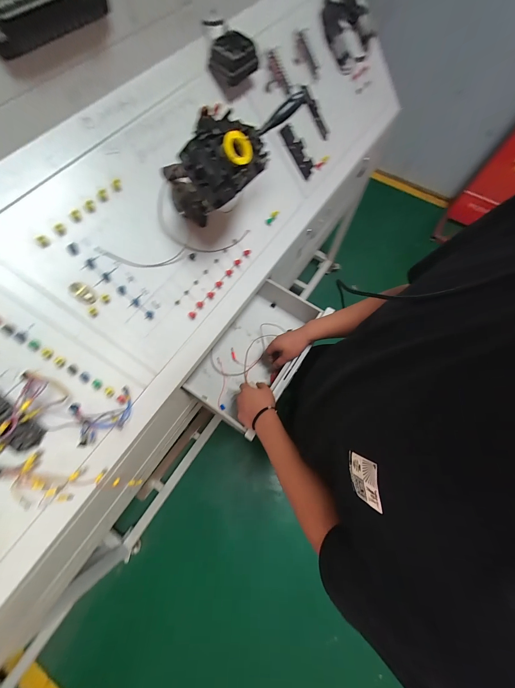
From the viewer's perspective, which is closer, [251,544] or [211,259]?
[211,259]

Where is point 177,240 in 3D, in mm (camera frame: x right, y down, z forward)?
(-171, -222, 559)

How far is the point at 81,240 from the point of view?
0.469 meters

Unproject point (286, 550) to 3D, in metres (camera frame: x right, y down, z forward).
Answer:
(0.124, 0.888, 1.119)

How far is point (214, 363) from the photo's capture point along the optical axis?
76.4 cm

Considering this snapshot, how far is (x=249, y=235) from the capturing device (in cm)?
66.1

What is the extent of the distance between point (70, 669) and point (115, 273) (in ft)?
5.914

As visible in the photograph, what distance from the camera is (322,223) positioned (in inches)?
36.12

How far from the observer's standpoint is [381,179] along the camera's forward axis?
5.839ft

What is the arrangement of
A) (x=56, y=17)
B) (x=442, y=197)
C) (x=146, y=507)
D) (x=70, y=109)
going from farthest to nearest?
(x=442, y=197) → (x=146, y=507) → (x=70, y=109) → (x=56, y=17)

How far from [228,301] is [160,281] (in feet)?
1.198

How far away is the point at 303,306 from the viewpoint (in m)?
0.729

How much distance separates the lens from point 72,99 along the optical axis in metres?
0.440

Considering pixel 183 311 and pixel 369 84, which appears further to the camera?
pixel 369 84

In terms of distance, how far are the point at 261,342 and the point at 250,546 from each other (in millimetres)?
928

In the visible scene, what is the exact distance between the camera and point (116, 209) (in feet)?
1.626

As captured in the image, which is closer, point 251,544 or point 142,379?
point 142,379

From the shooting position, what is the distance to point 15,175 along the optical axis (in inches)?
16.26

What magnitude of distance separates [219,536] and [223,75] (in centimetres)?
152.8

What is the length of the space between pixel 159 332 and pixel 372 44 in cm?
122.5

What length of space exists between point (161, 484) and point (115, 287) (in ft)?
3.708

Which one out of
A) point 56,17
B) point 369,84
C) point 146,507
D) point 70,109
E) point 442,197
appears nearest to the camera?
point 56,17

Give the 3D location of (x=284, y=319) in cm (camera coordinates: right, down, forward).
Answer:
(8.6, -7.8, 83.2)
